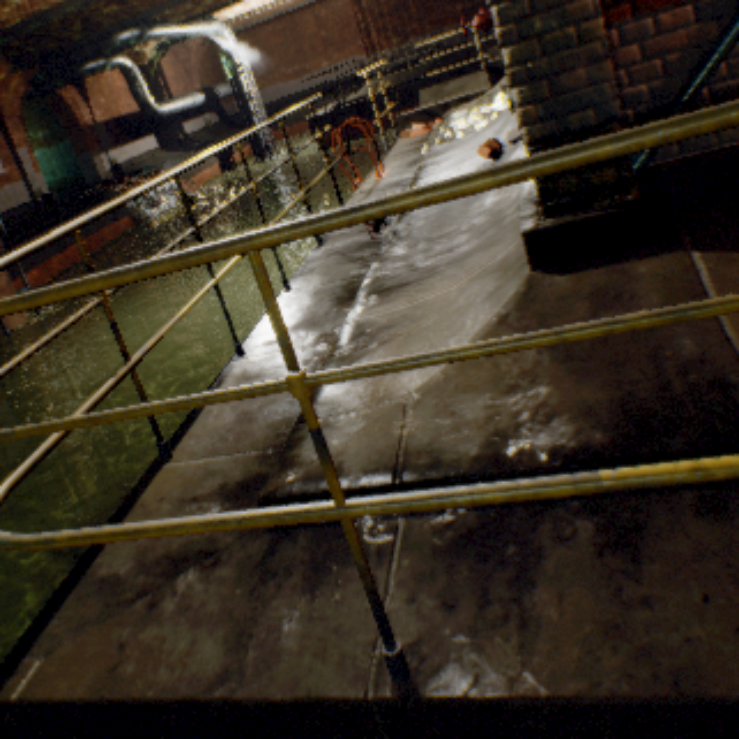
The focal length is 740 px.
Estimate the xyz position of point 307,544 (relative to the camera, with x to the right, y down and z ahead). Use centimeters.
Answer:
(-26, 64, 286)

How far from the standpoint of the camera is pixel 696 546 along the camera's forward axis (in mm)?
2393

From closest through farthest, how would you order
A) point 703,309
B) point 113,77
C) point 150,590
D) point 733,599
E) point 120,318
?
point 703,309, point 733,599, point 150,590, point 120,318, point 113,77

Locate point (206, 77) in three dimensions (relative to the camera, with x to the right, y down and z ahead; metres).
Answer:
(-8.30, -14.84, 34.94)

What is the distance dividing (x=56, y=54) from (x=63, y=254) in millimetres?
5735

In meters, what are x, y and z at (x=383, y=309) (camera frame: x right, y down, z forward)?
(0.06, -0.39, 4.60)

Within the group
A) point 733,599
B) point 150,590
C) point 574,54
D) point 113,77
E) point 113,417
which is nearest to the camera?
point 113,417

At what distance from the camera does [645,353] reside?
10.3ft

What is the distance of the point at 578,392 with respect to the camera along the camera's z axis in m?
3.06

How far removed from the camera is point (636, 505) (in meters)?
2.62

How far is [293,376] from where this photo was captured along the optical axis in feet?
5.95

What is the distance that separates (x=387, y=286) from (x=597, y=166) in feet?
5.94

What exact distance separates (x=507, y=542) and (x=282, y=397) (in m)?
1.84

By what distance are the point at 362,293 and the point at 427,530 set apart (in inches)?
100

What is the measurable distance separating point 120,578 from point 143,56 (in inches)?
1131

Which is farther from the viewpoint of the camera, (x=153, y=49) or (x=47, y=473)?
(x=153, y=49)

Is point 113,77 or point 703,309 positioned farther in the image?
point 113,77

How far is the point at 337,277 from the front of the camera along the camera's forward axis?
19.7 ft

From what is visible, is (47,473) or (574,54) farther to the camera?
(47,473)

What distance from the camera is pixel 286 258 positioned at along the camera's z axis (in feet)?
95.4

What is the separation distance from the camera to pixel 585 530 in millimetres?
2566

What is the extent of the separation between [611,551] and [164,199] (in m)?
24.0

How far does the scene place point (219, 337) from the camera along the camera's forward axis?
22.3 metres
